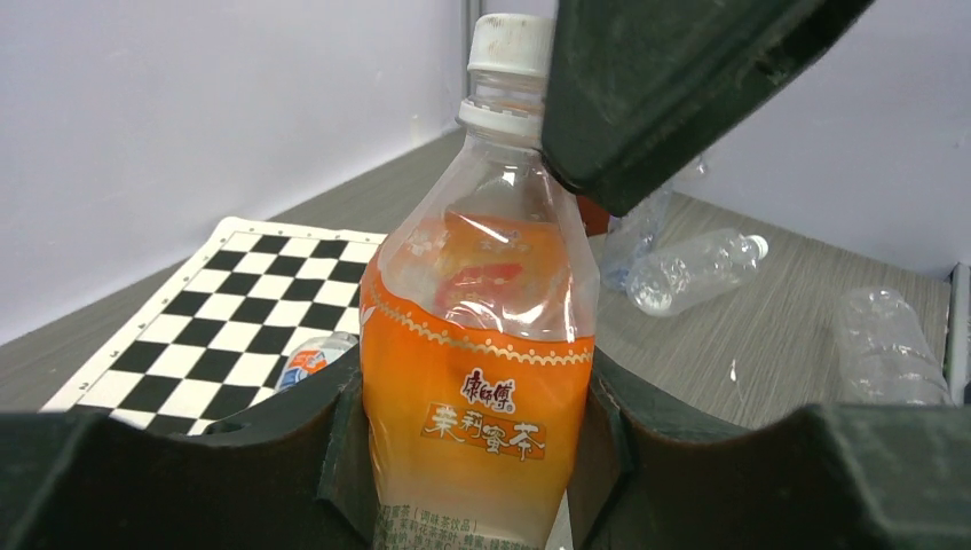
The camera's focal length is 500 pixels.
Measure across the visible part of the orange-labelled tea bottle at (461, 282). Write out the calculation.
Real span ≈ 5.2 cm
Edge pixels: (362, 282), (597, 282)
Apparent span = 597 - 362 = 235 px
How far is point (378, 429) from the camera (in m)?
0.102
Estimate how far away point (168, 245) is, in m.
0.577
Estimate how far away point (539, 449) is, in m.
0.098
